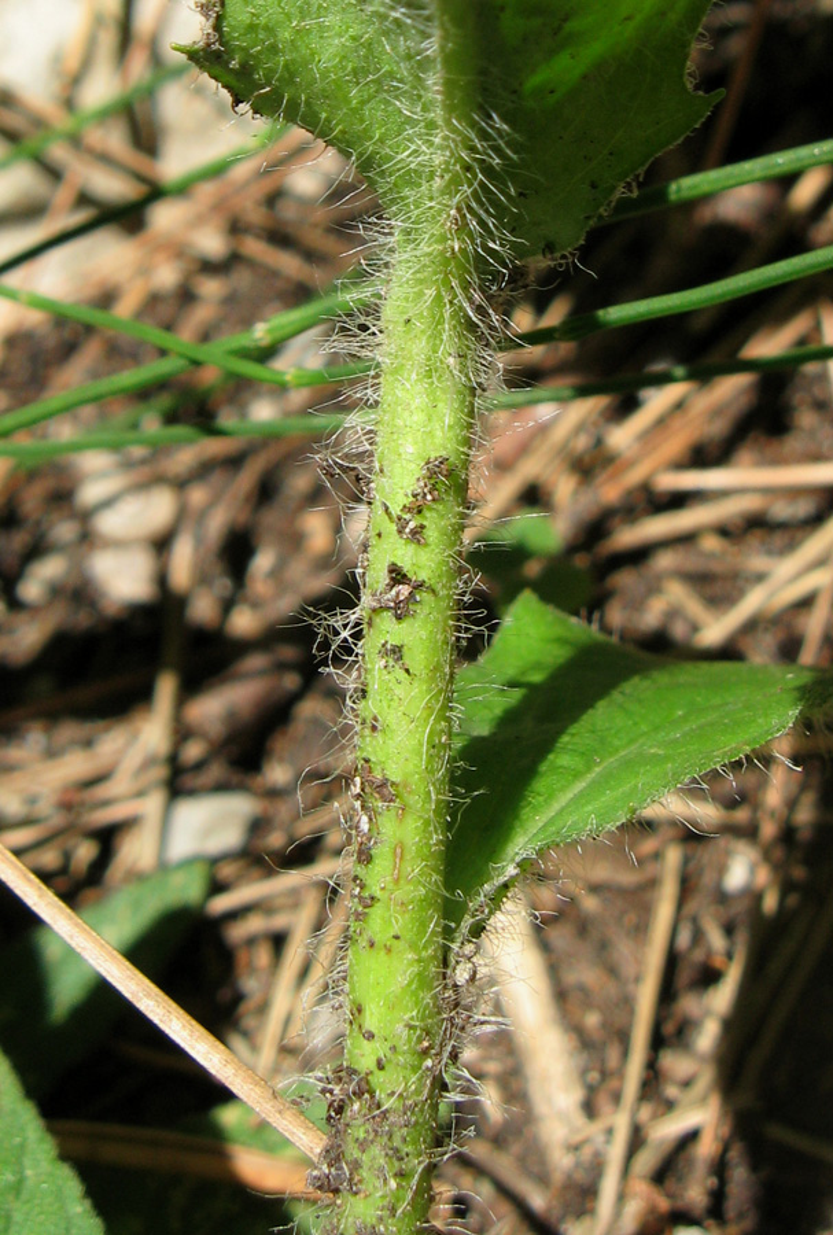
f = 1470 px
Q1. How wide must the gripper open to fit around the hairy green stem @ (411, 727)?
A1. ~5 mm

